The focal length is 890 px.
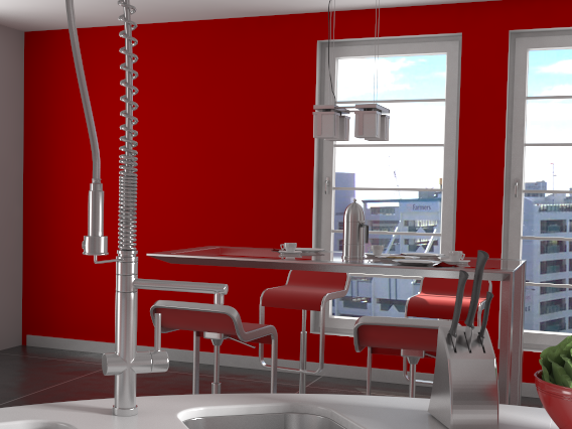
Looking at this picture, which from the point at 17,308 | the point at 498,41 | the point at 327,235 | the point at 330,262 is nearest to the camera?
the point at 330,262

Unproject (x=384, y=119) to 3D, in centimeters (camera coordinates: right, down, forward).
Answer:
(47, -46, 440)

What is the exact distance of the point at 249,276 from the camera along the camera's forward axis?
21.8 ft

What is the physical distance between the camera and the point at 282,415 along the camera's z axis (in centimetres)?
181

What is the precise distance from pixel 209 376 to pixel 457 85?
2.65 meters

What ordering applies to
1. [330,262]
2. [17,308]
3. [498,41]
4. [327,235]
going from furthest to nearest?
[17,308] → [327,235] → [498,41] → [330,262]

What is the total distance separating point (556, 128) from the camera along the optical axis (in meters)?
6.08

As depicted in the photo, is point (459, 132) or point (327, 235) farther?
point (327, 235)

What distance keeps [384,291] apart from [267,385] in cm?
109

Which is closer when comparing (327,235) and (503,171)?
(503,171)

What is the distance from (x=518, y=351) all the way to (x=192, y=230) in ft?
9.85

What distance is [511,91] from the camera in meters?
6.17

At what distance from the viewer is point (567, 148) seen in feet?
19.9

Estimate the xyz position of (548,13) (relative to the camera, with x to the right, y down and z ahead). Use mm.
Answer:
(1677, -1290, 5968)

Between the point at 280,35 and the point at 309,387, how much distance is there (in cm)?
252

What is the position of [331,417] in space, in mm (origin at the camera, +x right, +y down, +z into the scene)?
(90, 400, 1767)

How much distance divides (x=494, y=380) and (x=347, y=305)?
16.1 ft

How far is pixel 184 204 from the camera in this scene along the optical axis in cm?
680

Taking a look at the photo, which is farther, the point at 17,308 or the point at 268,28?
the point at 17,308

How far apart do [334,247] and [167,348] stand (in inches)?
60.0

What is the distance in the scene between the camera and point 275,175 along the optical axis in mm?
6563

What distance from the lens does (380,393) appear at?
19.5 ft

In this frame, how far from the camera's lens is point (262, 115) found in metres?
6.59
